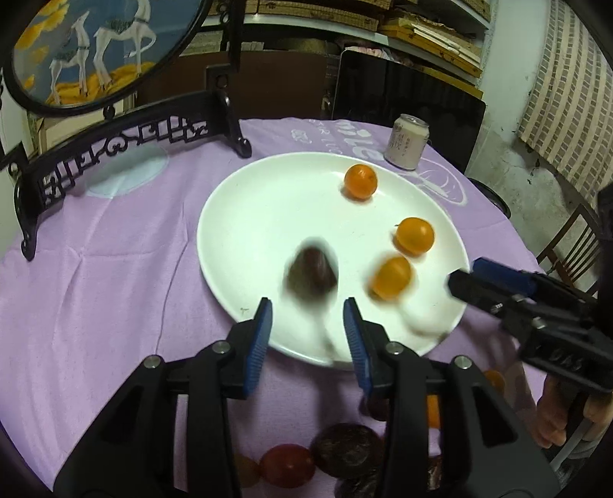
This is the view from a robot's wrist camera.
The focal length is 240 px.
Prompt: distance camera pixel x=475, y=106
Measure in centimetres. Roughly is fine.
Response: The distance from the camera to pixel x=475, y=106 is 91cm.

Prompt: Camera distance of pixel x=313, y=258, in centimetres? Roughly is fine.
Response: Pixel x=313, y=258 is at a depth of 15cm.

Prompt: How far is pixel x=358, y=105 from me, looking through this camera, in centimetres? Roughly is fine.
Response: Pixel x=358, y=105 is at a depth of 88cm.

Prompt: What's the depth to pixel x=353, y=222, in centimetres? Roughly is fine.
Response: Pixel x=353, y=222 has a depth from the camera of 25cm.

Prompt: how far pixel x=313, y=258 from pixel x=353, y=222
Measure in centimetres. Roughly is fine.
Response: The vector from pixel x=313, y=258 to pixel x=353, y=222 has a length of 11cm.

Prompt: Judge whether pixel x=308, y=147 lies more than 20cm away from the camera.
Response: Yes.

